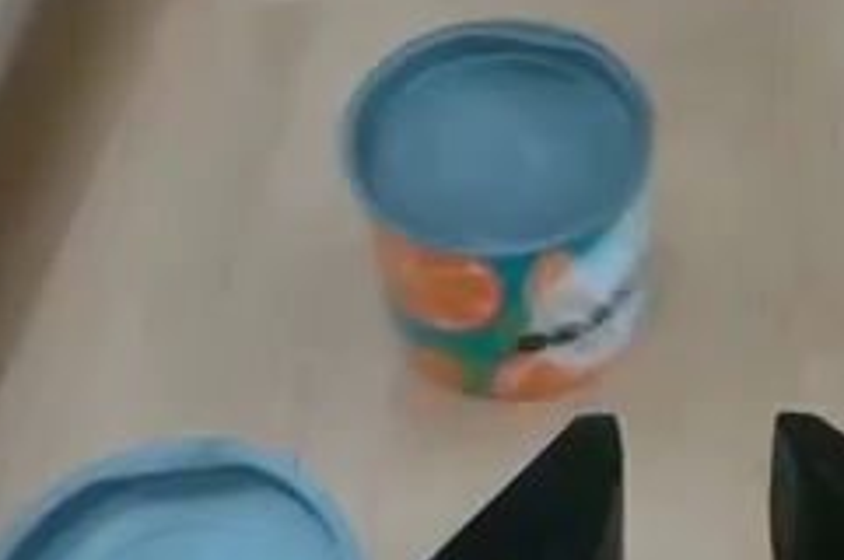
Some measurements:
To grasp the can near (499,113), the gripper must open about 56 millimeters.
Relative to the camera, the can near (499,113) sits at a depth of 245 millimeters.
End to end, the can near (499,113) spans about 84 millimeters.
